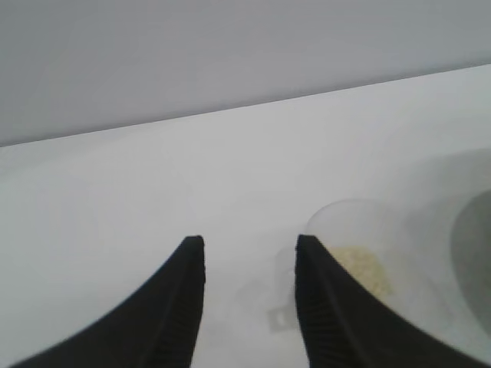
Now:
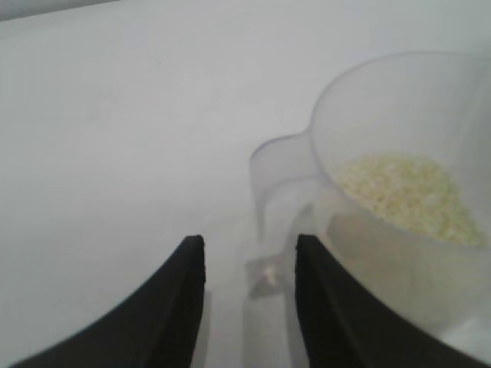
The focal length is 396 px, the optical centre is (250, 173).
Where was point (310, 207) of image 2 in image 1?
hidden
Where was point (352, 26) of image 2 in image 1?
[319, 152]
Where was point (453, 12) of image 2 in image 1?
[385, 143]
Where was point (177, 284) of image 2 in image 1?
on the gripper
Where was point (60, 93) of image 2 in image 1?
[123, 200]
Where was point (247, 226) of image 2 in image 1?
[259, 293]
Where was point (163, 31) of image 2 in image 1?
[189, 152]
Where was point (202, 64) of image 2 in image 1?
[219, 178]
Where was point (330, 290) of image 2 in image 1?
on the gripper
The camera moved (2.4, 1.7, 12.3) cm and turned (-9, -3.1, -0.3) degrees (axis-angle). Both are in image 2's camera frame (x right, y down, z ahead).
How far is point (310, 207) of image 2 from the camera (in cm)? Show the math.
Same point in image 1: hidden, so can't triangulate
Depth by eye ≈ 18.3 cm
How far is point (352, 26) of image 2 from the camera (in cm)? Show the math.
Same point in image 1: (319, 152)
Lens distortion: small
Without the rotation = (319, 152) rotated by (9, 3.1, 0.3) degrees = (343, 88)
Shift in y = 88 − 26 = 62 px
Pixels from centre = 88 − 173 = -85 px
Depth = (focal length × move down − pixels from centre × move ahead) ÷ shift = (396 × 1.7 − (-85) × 12.3) ÷ 62 = (673.2 − (-1045.5)) ÷ 62 = 1718.7 ÷ 62 = 27.7 cm
